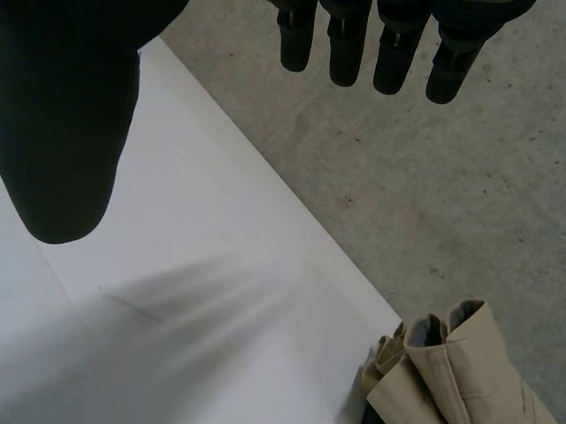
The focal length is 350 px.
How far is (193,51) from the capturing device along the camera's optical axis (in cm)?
82.4

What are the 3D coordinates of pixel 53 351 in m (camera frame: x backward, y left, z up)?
(-0.188, 0.124, -0.078)

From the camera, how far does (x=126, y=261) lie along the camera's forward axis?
0.882 ft

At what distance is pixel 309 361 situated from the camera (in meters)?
0.345

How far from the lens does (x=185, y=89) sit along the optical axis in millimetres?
687

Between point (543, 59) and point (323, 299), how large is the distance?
51.9 cm

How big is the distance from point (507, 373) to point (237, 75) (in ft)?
2.360

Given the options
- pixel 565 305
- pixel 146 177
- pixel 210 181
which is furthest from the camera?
pixel 565 305

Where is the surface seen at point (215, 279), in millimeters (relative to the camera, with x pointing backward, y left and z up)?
(-330, 61, -67)

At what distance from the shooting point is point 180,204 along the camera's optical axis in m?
0.377

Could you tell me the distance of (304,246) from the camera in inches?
21.74

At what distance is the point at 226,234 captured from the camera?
403 millimetres

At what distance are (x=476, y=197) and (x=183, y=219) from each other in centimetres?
50.2

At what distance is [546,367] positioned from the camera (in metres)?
0.572

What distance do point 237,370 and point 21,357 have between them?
5.74 inches

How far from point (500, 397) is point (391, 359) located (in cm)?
12.0

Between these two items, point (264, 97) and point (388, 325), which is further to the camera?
point (264, 97)

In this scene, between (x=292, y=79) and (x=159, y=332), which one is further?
(x=292, y=79)

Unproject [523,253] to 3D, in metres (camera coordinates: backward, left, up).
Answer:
(-0.576, -0.407, -0.073)

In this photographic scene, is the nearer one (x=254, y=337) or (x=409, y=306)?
(x=254, y=337)

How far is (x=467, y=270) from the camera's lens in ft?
2.010

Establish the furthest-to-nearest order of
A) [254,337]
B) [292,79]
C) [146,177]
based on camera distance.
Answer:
[292,79] > [146,177] > [254,337]

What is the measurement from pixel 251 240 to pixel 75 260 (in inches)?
8.84
